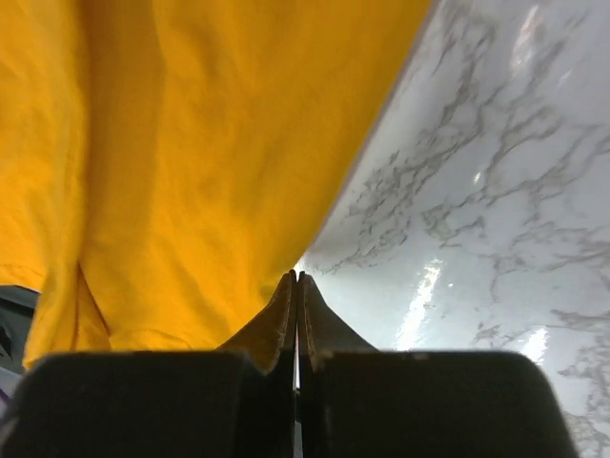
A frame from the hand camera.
* **distance camera to point 180,175:** 0.149 m
* **more remote of point 229,177 and point 552,14:** point 229,177
* **distance camera to point 30,17:** 0.130 m
